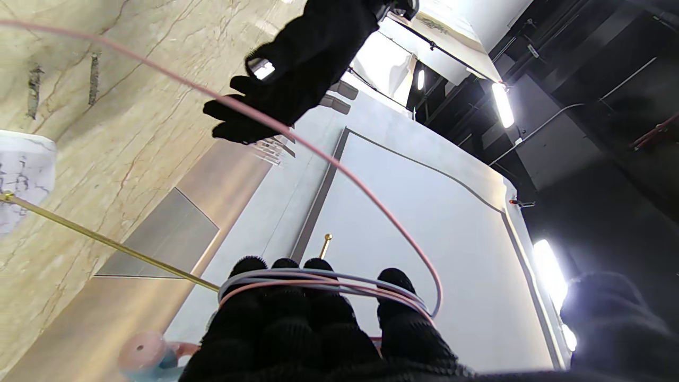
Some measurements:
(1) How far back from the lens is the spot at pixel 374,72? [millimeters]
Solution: 3922mm
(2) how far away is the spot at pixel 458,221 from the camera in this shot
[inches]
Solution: 44.0in
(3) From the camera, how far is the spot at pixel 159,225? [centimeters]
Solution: 55.6cm
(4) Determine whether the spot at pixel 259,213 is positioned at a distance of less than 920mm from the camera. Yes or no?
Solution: Yes
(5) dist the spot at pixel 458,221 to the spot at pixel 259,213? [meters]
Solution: 0.773m
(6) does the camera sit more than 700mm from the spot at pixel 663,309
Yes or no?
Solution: Yes
